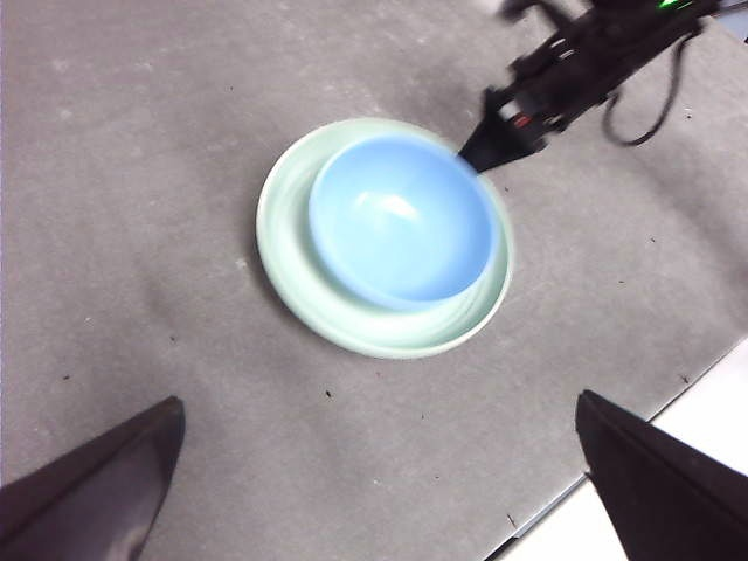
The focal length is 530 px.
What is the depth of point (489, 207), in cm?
45.2
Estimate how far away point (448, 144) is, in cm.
58.2
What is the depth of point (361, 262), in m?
0.444
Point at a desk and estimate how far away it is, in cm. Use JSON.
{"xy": [142, 174], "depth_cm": 47.5}
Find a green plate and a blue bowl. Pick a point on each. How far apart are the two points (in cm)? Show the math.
Green plate: pixel (291, 251), depth ≈ 42.3 cm
Blue bowl: pixel (402, 219), depth ≈ 47.2 cm
Offset across the image ≈ 9.6 cm
Depth offset = 47.2 - 42.3 = 4.9 cm
Total distance = √(offset across the image² + depth offset²) = √(9.6² + 4.9²) = 10.8 cm
